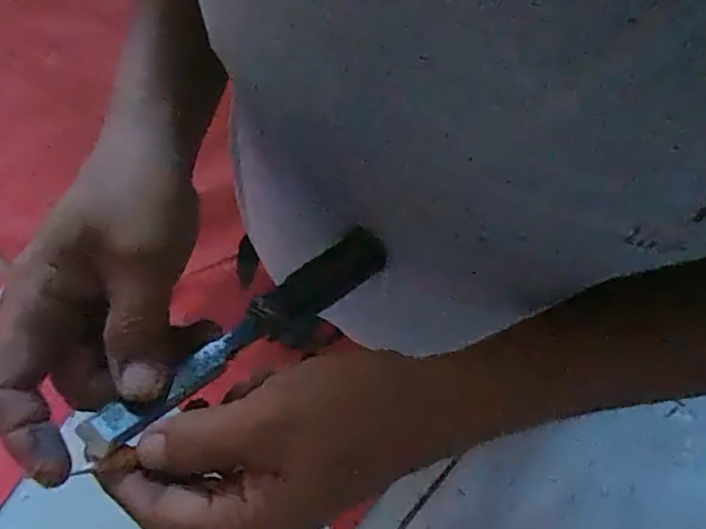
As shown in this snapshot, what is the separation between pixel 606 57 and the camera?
18.7 centimetres

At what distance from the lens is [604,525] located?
2.011 ft

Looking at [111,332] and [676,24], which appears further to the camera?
[111,332]

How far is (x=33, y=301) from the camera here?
24.9 centimetres

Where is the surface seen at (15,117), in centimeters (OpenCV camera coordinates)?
(-86.7, -37.8, 153.1)

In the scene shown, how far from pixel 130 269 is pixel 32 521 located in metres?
1.349

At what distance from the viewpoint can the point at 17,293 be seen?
0.809 ft

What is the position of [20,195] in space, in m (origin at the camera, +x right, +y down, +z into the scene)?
(-0.828, -0.172, 1.485)

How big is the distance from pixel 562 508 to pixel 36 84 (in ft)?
5.204

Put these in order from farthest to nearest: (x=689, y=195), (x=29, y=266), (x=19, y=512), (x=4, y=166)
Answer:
(x=4, y=166) → (x=19, y=512) → (x=29, y=266) → (x=689, y=195)

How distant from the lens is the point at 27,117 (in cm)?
154.1

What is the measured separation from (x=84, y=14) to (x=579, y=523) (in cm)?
180.0

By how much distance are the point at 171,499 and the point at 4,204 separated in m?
1.471

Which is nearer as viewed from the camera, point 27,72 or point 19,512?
point 19,512

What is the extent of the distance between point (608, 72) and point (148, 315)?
20.1 centimetres

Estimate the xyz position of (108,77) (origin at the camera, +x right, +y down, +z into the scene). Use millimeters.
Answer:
(-679, -521, 1660)

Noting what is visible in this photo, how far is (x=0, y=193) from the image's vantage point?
1465 mm

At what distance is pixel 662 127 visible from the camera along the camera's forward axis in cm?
20.1

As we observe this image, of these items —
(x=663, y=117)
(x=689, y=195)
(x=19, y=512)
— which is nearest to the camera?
(x=663, y=117)

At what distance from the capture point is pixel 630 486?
62.4 cm

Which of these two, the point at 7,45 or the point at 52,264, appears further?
the point at 7,45

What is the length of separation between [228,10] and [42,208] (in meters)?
1.427

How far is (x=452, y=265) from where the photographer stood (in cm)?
31.4
